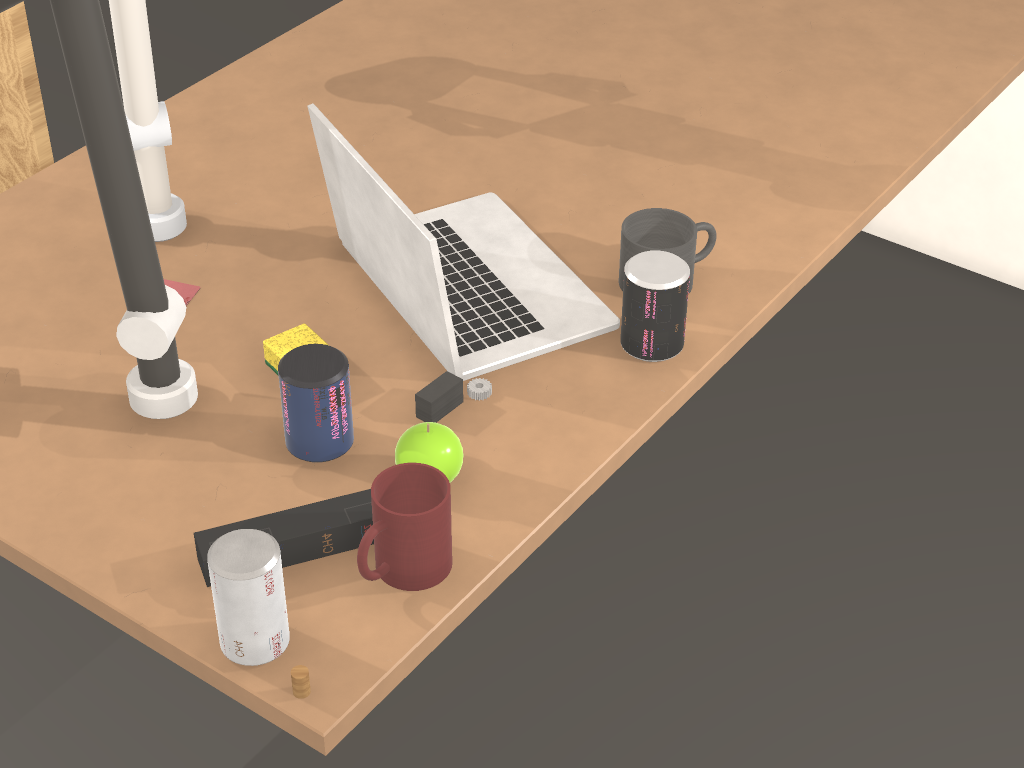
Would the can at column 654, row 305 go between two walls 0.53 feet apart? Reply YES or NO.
YES
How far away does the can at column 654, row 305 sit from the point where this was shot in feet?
approximately 6.3 feet
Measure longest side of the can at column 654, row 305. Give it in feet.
approximately 0.4 feet
